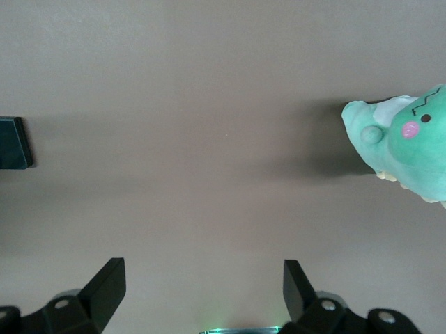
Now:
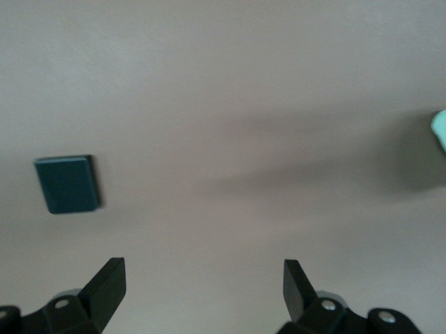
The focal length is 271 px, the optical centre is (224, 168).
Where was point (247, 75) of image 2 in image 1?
[161, 53]
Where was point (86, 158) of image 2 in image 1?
[14, 119]
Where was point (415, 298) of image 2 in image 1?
[327, 275]
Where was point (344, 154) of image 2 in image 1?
[257, 135]
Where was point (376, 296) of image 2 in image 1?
hidden
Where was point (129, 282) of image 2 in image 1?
[63, 236]
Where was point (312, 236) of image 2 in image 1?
[229, 209]
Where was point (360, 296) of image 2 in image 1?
[276, 268]
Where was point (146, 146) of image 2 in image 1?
[71, 113]
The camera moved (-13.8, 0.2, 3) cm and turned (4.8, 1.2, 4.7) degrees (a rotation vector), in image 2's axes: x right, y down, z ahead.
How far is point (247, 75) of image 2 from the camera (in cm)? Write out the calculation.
Same point in image 1: (161, 53)
Lens distortion: small
With the camera's turn undone = (161, 53) rotated by (-4.8, -1.2, -4.7) degrees = (149, 84)
Shift in x = 149 - 247 = -98 px
Pixels from centre = 149 - 224 = -75 px
Depth = (focal length · move right - pixels from centre · move ahead) / shift = (271 · (-13.8) - (-75) · 3) / (-98) = (-3739.8 - (-225)) / (-98) = -3514.8 / (-98) = 35.9 cm
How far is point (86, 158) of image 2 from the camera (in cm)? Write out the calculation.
Same point in image 1: (14, 119)
Lens distortion: small
With the camera's turn undone = (14, 119) rotated by (-4.8, -1.2, -4.7) degrees = (4, 159)
Shift in x = 4 - 86 = -82 px
Pixels from centre = 4 - 224 = -220 px
Depth = (focal length · move right - pixels from centre · move ahead) / shift = (271 · (-13.8) - (-220) · 3) / (-82) = (-3739.8 - (-660)) / (-82) = -3079.8 / (-82) = 37.6 cm
